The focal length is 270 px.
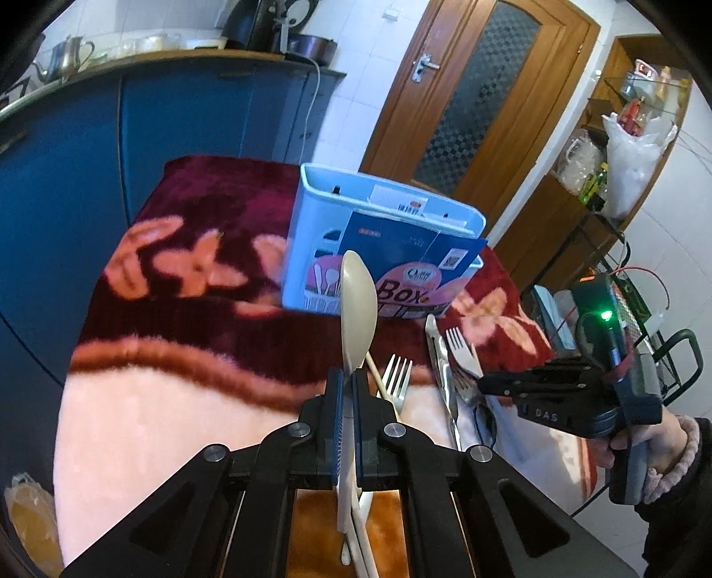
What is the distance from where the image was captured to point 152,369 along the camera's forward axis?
16.3 centimetres

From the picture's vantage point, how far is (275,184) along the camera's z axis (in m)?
0.380

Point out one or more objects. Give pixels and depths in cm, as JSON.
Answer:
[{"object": "beige spoon", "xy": [358, 307], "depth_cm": 12.0}]

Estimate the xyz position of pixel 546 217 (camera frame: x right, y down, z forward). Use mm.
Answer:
(886, -392, 965)

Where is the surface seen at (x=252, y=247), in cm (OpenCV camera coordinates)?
(-10.5, -6.1, 27.8)

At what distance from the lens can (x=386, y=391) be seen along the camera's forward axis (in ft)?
0.694

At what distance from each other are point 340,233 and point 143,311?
7.08 inches

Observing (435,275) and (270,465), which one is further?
(435,275)

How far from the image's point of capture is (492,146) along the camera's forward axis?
114.3cm

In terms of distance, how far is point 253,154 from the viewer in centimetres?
86.8

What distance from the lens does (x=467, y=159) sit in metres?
1.240

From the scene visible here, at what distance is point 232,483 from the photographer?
0.060m

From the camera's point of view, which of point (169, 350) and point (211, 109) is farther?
point (211, 109)

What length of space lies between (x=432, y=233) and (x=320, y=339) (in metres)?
0.124

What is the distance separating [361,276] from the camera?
0.120 metres

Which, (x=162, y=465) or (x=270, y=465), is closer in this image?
(x=270, y=465)

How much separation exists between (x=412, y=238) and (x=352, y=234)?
4.4 cm

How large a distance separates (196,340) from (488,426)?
0.872ft
